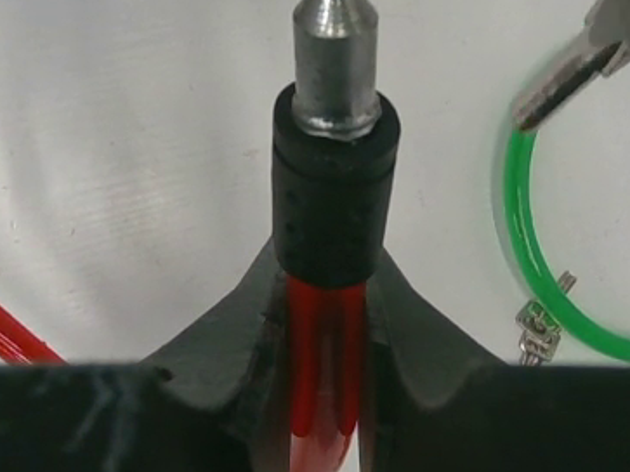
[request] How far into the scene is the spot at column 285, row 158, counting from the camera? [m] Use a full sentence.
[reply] Measured from the camera, the spot at column 285, row 158 is 0.088m away.
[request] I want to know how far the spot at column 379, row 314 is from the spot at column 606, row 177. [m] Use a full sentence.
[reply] From the spot at column 379, row 314 to the spot at column 606, row 177 it is 0.304m.
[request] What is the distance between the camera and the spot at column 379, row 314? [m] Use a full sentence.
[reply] The spot at column 379, row 314 sits 0.099m from the camera.
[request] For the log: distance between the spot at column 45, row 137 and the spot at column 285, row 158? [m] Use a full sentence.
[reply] Between the spot at column 45, row 137 and the spot at column 285, row 158, the distance is 0.244m.
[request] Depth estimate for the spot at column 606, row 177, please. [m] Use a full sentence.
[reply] From where the picture was taken, the spot at column 606, row 177 is about 0.360m away.
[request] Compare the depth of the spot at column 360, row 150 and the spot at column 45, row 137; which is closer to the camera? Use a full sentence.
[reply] When the spot at column 360, row 150 and the spot at column 45, row 137 are compared by distance to the camera, the closer is the spot at column 360, row 150.
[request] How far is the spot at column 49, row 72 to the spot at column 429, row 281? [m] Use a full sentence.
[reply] A string stretched from the spot at column 49, row 72 to the spot at column 429, row 281 would measure 0.204m.
